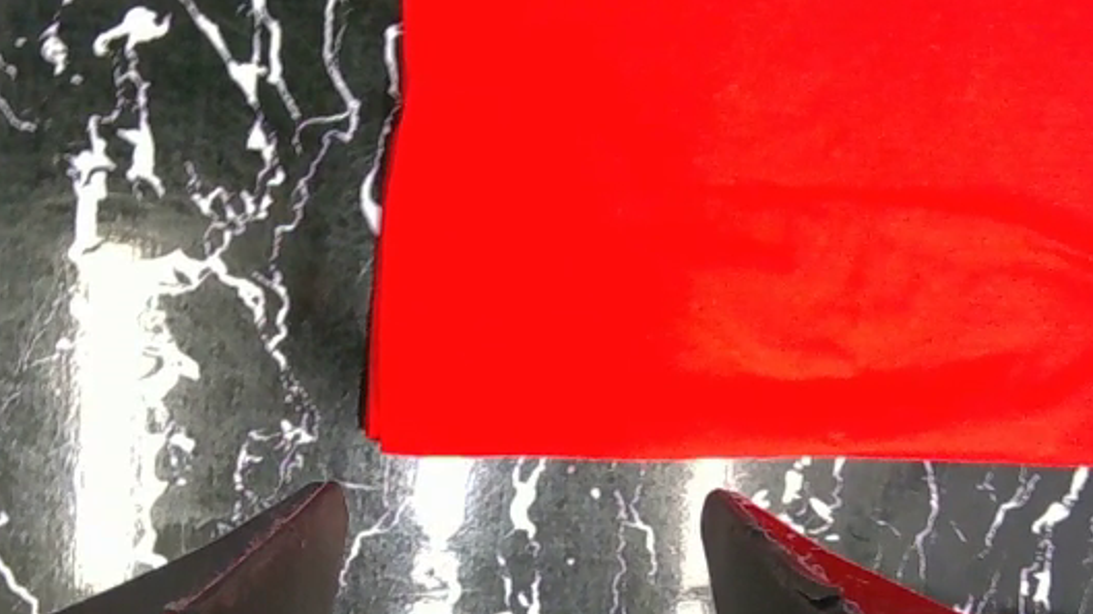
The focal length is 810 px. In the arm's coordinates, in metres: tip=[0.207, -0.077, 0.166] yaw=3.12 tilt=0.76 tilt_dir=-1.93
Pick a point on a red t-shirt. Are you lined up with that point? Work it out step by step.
Red t-shirt: pixel (782, 162)
Spot straight below the gripper: (397, 384)
Offset right in the image ≈ 0.153 m
Offset up in the image ≈ 0.086 m
Image right, in the arm's axes = (cos(yaw), sin(yaw)) = (cos(3.12), sin(3.12)) = (-1.000, 0.022)
Image up, in the arm's axes = (-sin(yaw), cos(yaw)) = (-0.022, -1.000)
Move = offset right · image right + offset up · image up = 0.153 · (-1.000, 0.022) + 0.086 · (-0.022, -1.000) = (-0.155, -0.083) m
Target = tip + move = (0.207, -0.077) + (-0.155, -0.083) = (0.052, -0.160) m
Distance to move = √((-0.155)² + (-0.083)²) = 0.176 m
Lined up (within 0.02 m)? 0.176 ≥ 0.02, so no
